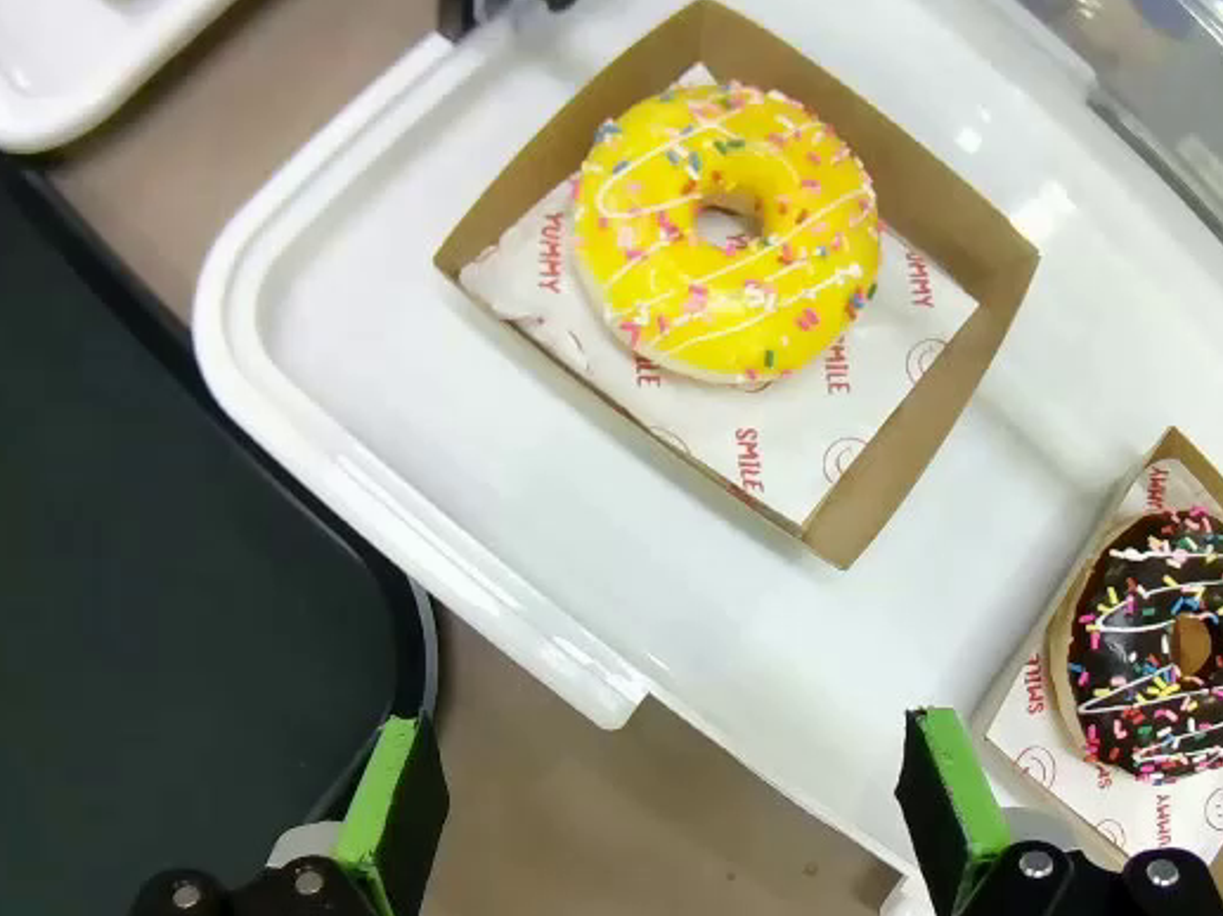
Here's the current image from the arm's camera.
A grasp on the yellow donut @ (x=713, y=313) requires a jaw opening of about 8.8 centimeters.
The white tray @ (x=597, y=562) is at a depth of 24.7 centimeters.
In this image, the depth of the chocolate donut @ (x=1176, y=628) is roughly 25.4 centimeters.
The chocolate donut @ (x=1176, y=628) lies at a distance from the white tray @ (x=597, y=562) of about 18.9 centimeters.
